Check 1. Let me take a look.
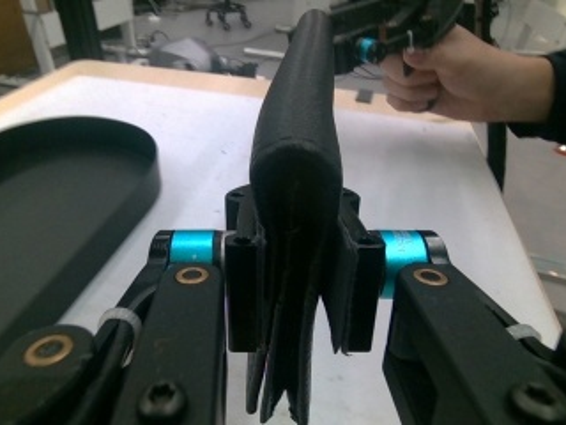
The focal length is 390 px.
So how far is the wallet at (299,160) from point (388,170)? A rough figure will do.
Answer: 29 cm
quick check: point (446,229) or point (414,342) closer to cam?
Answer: point (414,342)
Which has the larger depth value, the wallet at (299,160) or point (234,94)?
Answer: point (234,94)
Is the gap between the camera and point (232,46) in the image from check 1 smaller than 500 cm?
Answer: yes
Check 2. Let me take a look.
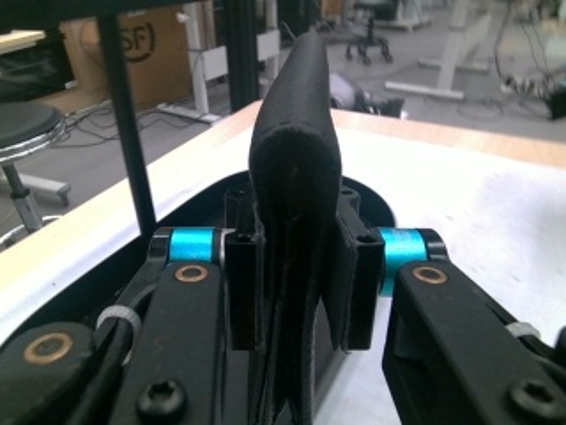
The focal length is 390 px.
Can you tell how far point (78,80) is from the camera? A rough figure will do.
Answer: 237 cm
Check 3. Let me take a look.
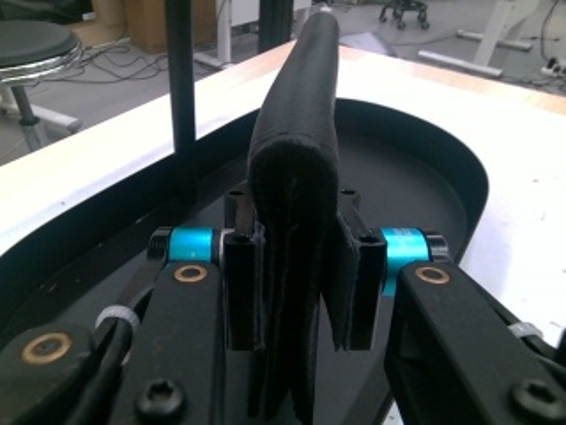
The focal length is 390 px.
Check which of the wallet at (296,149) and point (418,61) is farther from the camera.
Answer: point (418,61)
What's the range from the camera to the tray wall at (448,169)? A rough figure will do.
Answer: 26 cm
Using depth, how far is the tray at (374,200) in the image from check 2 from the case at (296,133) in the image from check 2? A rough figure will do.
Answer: 24 cm
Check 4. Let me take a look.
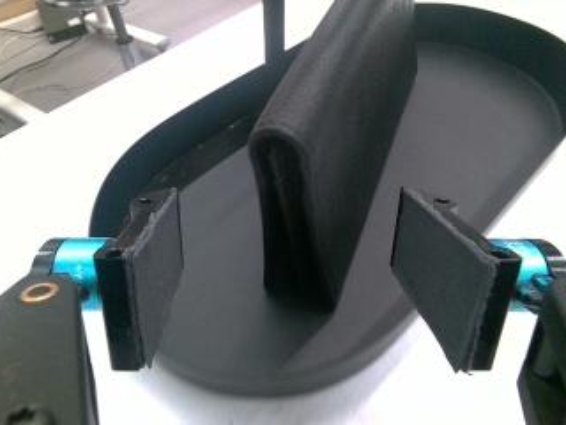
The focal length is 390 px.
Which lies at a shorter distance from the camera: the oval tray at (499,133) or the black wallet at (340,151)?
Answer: the black wallet
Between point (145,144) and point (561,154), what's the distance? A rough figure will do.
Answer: 23 cm
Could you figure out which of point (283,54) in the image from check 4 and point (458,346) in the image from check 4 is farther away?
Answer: point (283,54) in the image from check 4
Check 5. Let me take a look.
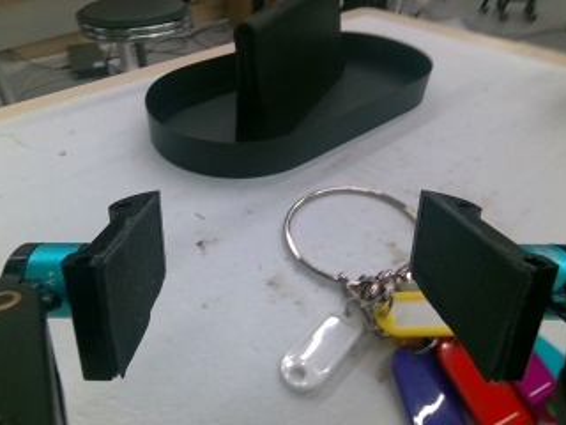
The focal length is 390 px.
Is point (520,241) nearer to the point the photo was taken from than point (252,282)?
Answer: no
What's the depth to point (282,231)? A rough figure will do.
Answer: 24 cm
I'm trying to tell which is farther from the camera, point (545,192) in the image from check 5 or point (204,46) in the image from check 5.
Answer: point (204,46) in the image from check 5
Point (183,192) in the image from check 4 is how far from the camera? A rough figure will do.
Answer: 21 cm
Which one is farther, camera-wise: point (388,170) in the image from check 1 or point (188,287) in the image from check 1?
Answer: point (388,170) in the image from check 1
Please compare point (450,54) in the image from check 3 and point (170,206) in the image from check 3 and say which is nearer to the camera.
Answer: point (170,206) in the image from check 3
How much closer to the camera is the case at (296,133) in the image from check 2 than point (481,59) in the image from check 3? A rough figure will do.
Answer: 229 cm
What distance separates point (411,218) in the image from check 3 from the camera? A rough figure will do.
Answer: 23 cm
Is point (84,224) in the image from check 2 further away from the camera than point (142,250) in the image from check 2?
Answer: yes
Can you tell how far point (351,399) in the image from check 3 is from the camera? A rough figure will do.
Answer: 15 cm
